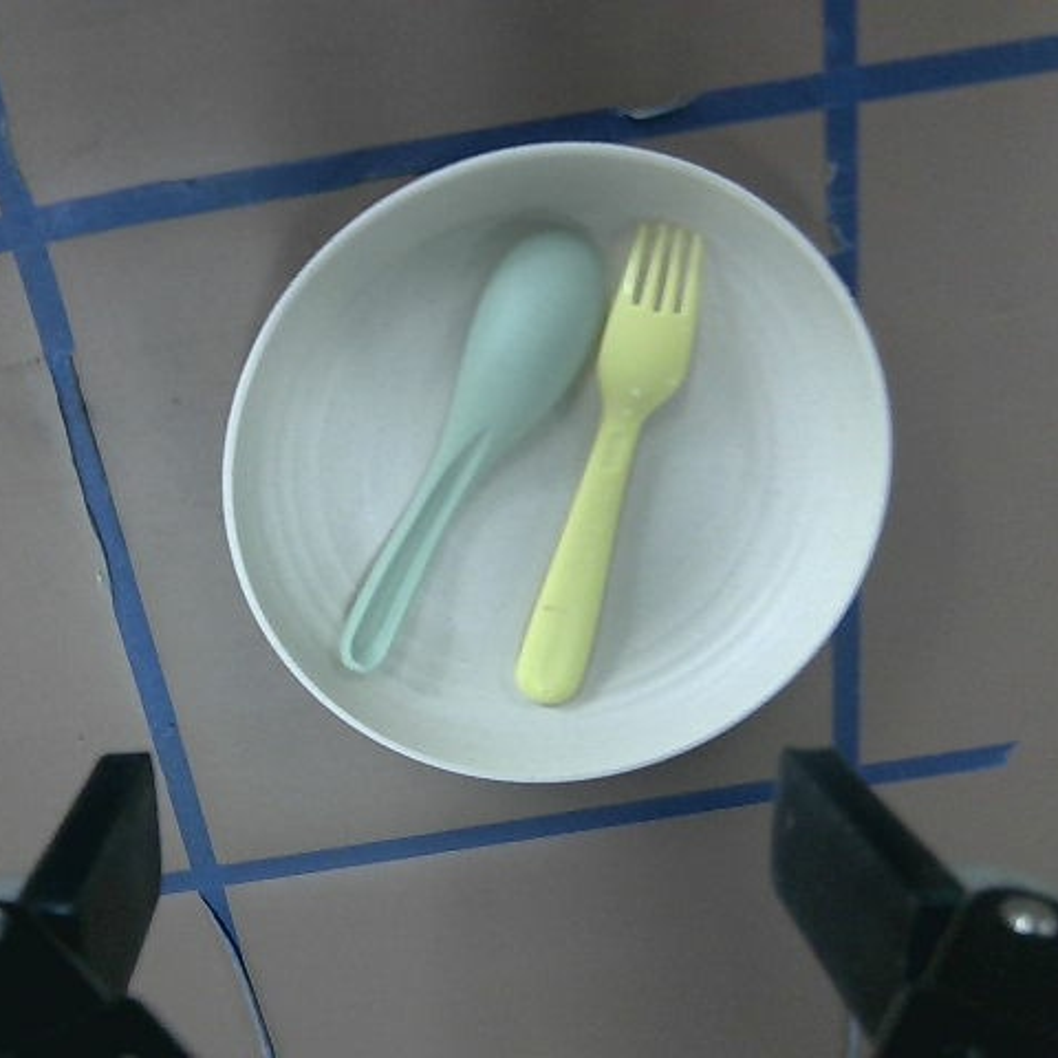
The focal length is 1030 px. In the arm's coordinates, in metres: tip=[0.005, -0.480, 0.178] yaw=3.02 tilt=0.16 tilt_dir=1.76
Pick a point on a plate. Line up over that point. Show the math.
Plate: pixel (757, 494)
Going straight down, the gripper lands at: (409, 446)
Offset right in the picture ≈ 0.114 m
Offset up in the picture ≈ -0.020 m
Picture right, in the arm's axes = (cos(yaw), sin(yaw)) = (cos(3.02), sin(3.02)) = (-0.993, 0.121)
Picture up, in the arm's axes = (-sin(yaw), cos(yaw)) = (-0.121, -0.993)
Move = offset right · picture right + offset up · picture up = 0.114 · (-0.993, 0.121) + (-0.020) · (-0.121, -0.993) = (-0.111, 0.034) m
Target = tip + move = (0.005, -0.480) + (-0.111, 0.034) = (-0.106, -0.446) m
Distance to move = √((-0.111)² + 0.034²) = 0.116 m
Lined up before moving (within 0.02 m)? 0.116 ≥ 0.02, so no
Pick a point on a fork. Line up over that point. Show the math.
Fork: pixel (649, 336)
Going straight down, the gripper lands at: (409, 446)
Offset right in the picture ≈ 0.070 m
Offset up in the picture ≈ 0.037 m
Picture right, in the arm's axes = (cos(yaw), sin(yaw)) = (cos(3.02), sin(3.02)) = (-0.993, 0.121)
Picture up, in the arm's axes = (-sin(yaw), cos(yaw)) = (-0.121, -0.993)
Move = offset right · picture right + offset up · picture up = 0.070 · (-0.993, 0.121) + 0.037 · (-0.121, -0.993) = (-0.074, -0.028) m
Target = tip + move = (0.005, -0.480) + (-0.074, -0.028) = (-0.069, -0.508) m
Distance to move = √((-0.074)² + (-0.028)²) = 0.079 m
Lined up before moving (within 0.02 m)? 0.079 ≥ 0.02, so no
